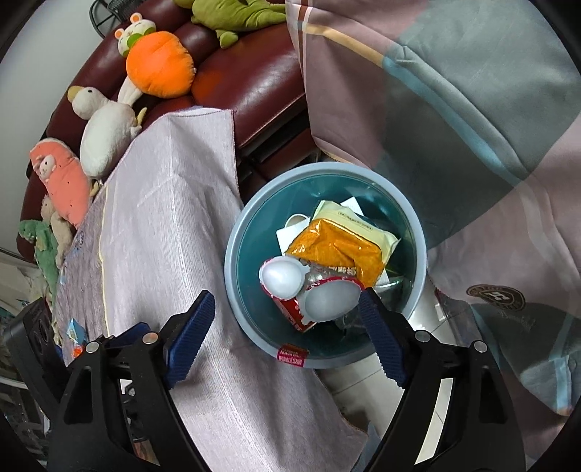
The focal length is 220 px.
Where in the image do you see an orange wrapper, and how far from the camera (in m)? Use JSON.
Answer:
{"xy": [338, 251], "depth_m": 0.249}

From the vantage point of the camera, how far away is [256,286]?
11.73 inches

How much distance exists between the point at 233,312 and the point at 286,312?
2.91 inches

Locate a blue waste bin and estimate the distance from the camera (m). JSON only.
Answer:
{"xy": [232, 254], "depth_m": 0.276}

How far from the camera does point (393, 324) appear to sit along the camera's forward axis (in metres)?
0.081

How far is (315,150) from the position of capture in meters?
0.662

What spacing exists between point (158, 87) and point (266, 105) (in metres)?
0.479

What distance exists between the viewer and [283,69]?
0.409m

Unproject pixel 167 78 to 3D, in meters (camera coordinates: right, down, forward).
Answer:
(-0.412, -0.534, 0.546)

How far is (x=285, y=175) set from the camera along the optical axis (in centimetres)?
27.4

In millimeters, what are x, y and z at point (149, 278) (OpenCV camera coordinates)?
(-178, 57, 246)

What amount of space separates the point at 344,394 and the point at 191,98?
1.030m

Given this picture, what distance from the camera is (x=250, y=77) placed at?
43.2cm

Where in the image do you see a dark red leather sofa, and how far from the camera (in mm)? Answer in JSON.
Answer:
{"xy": [254, 84], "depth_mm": 425}

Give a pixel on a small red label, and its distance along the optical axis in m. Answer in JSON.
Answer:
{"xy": [291, 358], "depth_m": 0.208}

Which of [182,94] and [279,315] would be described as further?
[182,94]

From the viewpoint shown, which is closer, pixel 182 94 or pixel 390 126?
pixel 390 126

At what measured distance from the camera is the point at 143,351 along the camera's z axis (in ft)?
0.205

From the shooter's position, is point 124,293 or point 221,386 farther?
point 124,293

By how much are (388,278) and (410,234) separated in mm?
69

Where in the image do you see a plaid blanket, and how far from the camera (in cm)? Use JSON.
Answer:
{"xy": [454, 109], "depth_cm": 10.7}

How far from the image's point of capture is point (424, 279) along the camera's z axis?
7.01 inches
